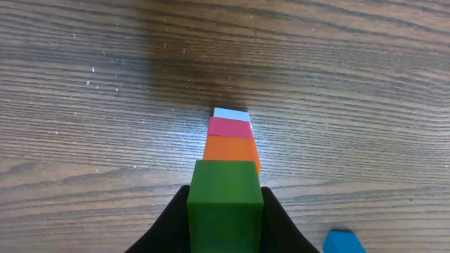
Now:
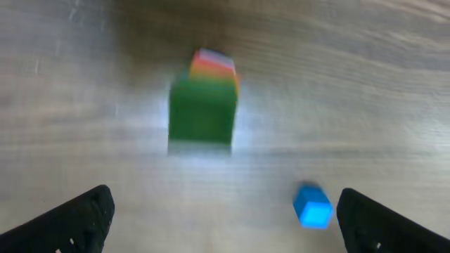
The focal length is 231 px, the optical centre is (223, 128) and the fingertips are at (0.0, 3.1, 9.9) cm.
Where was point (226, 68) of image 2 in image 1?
[243, 125]
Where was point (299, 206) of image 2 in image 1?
[329, 252]
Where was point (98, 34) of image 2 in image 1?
[113, 99]
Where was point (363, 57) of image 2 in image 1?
[390, 100]
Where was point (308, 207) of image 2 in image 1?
out of view
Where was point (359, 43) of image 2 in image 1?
[385, 86]
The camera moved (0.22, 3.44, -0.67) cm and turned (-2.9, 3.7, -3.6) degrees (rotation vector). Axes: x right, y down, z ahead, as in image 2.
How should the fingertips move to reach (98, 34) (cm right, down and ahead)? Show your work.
In image 1: (113, 99)
Lens distortion: small
With the camera's turn undone = (113, 99) rotated by (2.9, -3.7, 3.6) degrees = (96, 78)
Parallax in y = 78 - 34 = 44 px
Pixels from centre = 78 - 128 = -50 px
Depth = (focal length * move down - pixels from centre * move ahead) / parallax = (231 * 3.44 - (-50) * (-0.67)) / 44 = (794.64 - 33.5) / 44 = 761.14 / 44 = 17.3 cm
Right of the camera: about -9.5 cm
Down from the camera: about -7.2 cm
Offset = (right, down, depth) - fingertips = (-9.5, -7.2, 17.3) - (0.0, 3.1, 9.9) = (-9.5, -10.3, 7.4) cm
If I closed now, would that point be between the fingertips? no
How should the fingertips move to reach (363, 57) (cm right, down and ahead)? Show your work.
In image 1: (390, 100)
Lens distortion: small
With the camera's turn undone = (390, 100) rotated by (2.9, -3.7, 3.6) degrees = (371, 99)
Parallax in y = 99 - 57 = 42 px
Pixels from centre = 99 - 128 = -29 px
Depth = (focal length * move down - pixels from centre * move ahead) / parallax = (231 * 3.44 - (-29) * (-0.67)) / 42 = (794.64 - 19.43) / 42 = 775.21 / 42 = 18.5 cm
Right of the camera = (x - centre x) * depth / focal length = (363 - 223) * 18.5 / 231 = 11.2 cm
Down from the camera = (y - centre y) * depth / focal length = (57 - 128) * 18.5 / 231 = -5.7 cm
Offset = (right, down, depth) - fingertips = (11.2, -5.7, 18.5) - (0.0, 3.1, 9.9) = (11.2, -8.8, 8.6) cm
If I closed now, would that point be between the fingertips? no
